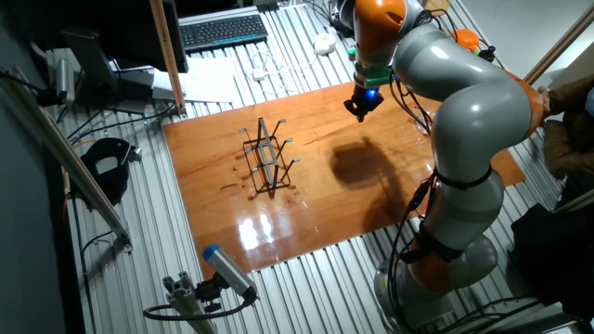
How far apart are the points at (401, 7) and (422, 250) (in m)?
0.568
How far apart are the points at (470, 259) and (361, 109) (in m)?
0.542
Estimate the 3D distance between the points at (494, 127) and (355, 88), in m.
0.540
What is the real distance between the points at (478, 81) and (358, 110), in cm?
49.6
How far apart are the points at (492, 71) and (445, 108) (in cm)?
14.1
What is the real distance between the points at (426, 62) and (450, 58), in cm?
4.7
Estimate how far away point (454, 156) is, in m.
0.783
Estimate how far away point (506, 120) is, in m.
0.747
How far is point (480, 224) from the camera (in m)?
0.883
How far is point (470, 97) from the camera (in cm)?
76.6
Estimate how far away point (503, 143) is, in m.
0.769
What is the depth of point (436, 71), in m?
0.864
